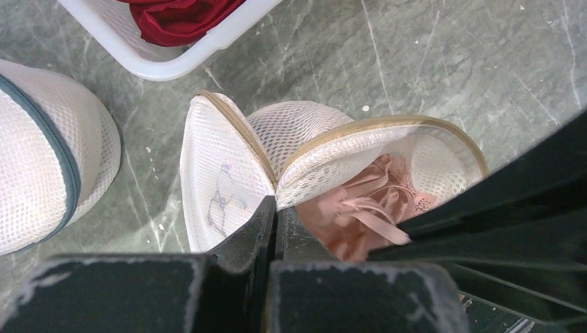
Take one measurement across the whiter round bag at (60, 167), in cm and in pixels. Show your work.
Actual size ≈ 12.7 cm
Endpoints: (60, 75), (60, 229)
Size in the image = 229 - 75 = 154 px
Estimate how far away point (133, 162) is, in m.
0.314
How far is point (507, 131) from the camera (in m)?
0.335
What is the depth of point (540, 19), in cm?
34.5
